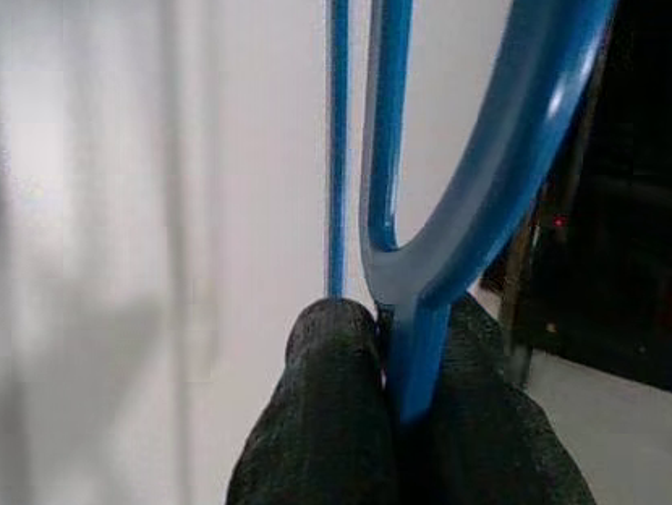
Estimate the distance between the camera and the spot at pixel [86, 314]. Answer in cm.
15.1 centimetres
Who's closer to the camera, the spot at pixel [112, 206] or the spot at pixel [21, 55]?
the spot at pixel [21, 55]
Could you tell me how far apart the spot at pixel [17, 384] and the spot at pixel [86, 314] really are? Answer in cm.
2.2 centimetres
When you look at this picture and think about how far things are from the camera, which would you say is nearer, the spot at pixel [405, 386] or the spot at pixel [212, 57]?
the spot at pixel [405, 386]
